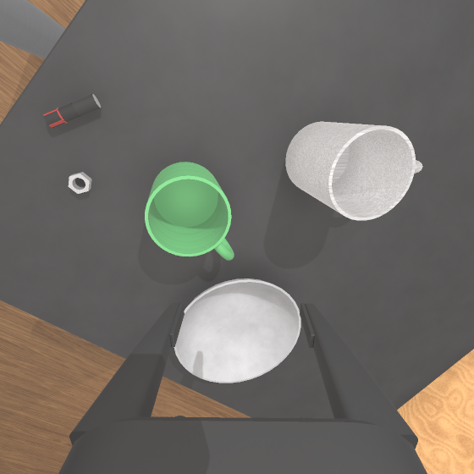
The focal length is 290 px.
right of the claw: the mug near (189, 212)?
=> No
What forward distance along the approach axis separates the fingertips from the bowl near (238, 331) (meters)? No need to be exact.
=> 0.21
right of the claw: the spot at (382, 29)?
=> Yes
The bowl near (238, 331): how far above or below the gripper axis, as the wrist camera sees it (meters)? No need to be exact. Use signs: + is down.
=> +0.20
Sighting down the gripper, is the spot at (213, 239) within 0.02m of that line?
=> No
remaining gripper advance to the mug near (357, 170) (meters)? No need to be exact.
=> 0.21
How far must you still advance to be level with the mug near (189, 212) (meters)? No need to be exact.
=> 0.19
Check whether the nut near (77, 188) sits less than 0.12m away from the jaw tips.
=> No
